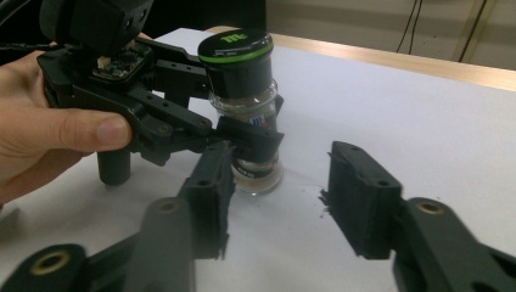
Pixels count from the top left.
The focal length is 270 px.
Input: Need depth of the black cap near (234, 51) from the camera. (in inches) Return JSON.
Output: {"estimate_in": 5.1}
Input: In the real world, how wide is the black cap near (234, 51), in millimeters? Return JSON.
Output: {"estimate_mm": 35}
